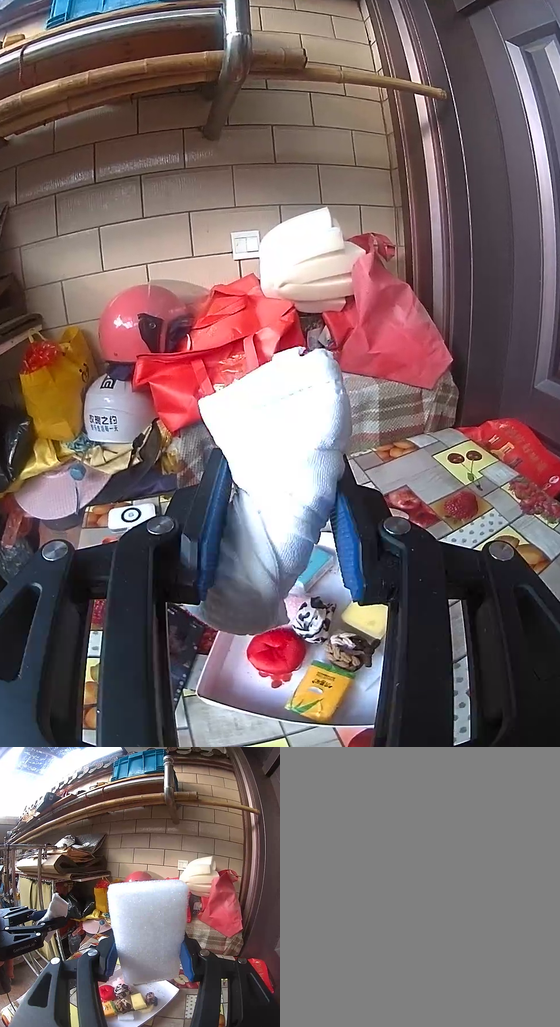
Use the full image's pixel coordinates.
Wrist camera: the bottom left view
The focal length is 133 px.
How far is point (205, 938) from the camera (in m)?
0.724
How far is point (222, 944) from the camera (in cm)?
67.2
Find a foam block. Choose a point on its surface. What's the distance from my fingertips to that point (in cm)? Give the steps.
Where the fingertips would meet: at (149, 929), depth ≈ 12.9 cm
Foam block: at (147, 930), depth ≈ 8.1 cm
Ahead = object depth - fingertip depth = 8.1 - 12.9 = -4.8 cm
Right of the fingertips ≈ -0.2 cm
Down from the fingertips ≈ -1.3 cm
Total distance = √(ahead² + right² + down²) = √((-4.8)² + (-0.2)² + (-1.3)²) = 5.0 cm
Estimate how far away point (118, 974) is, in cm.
48.5
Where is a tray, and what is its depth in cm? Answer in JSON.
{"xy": [167, 992], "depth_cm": 41.6}
